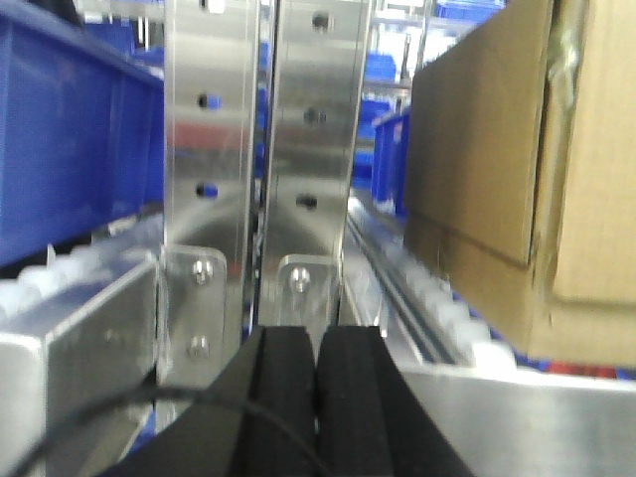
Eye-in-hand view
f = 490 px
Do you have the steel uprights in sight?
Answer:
yes
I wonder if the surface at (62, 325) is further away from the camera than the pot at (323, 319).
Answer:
not in frame
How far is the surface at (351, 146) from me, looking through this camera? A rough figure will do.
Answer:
28 centimetres
